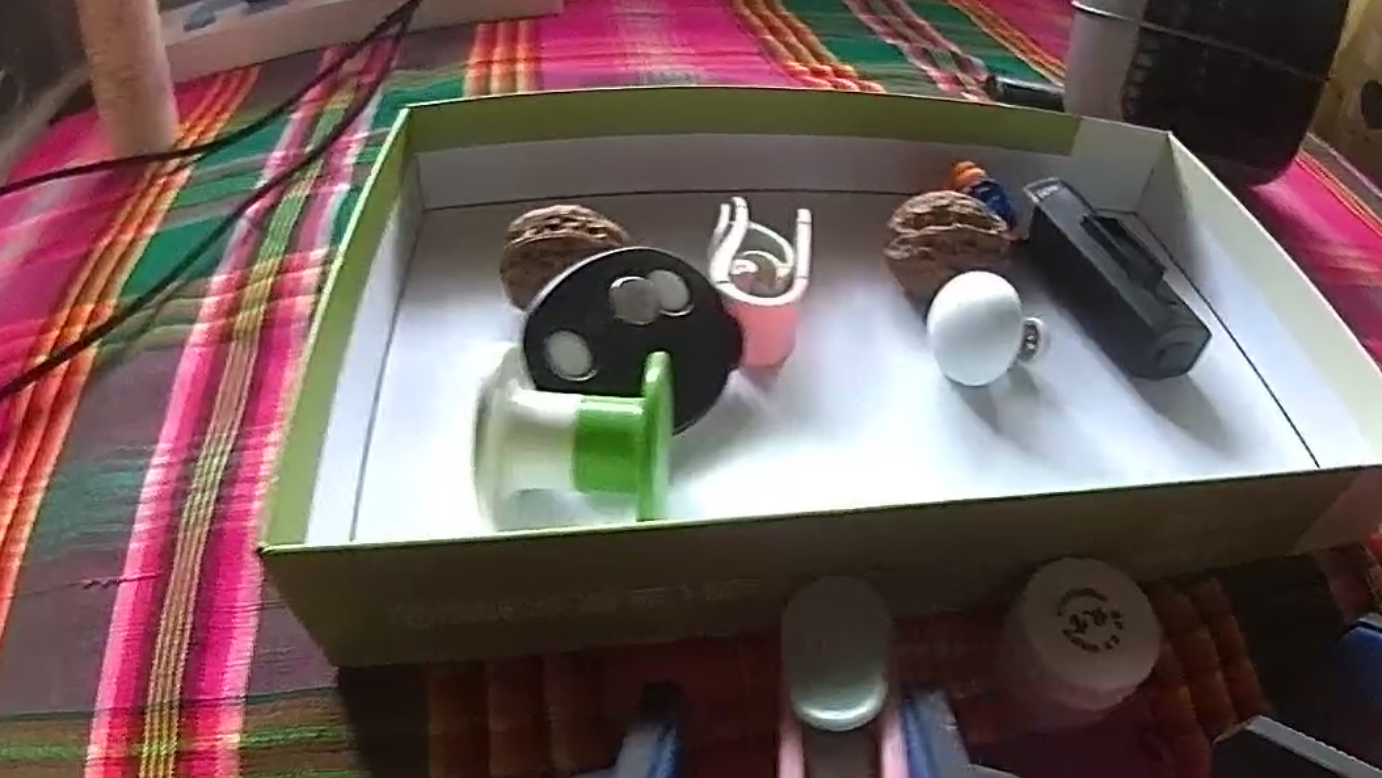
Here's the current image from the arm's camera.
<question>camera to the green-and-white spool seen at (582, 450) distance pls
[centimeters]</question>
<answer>The green-and-white spool seen at (582, 450) sits about 13.0 cm away.</answer>
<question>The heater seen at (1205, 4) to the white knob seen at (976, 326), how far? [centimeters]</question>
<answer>approx 19.1 cm</answer>
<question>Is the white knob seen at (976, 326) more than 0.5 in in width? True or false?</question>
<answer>True</answer>
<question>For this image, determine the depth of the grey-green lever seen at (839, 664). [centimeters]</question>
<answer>Estimated at 11.8 cm.</answer>
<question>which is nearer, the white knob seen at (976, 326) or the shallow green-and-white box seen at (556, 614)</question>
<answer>The shallow green-and-white box is nearer.</answer>
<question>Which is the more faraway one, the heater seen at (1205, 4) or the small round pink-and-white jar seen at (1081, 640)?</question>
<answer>That's the heater.</answer>
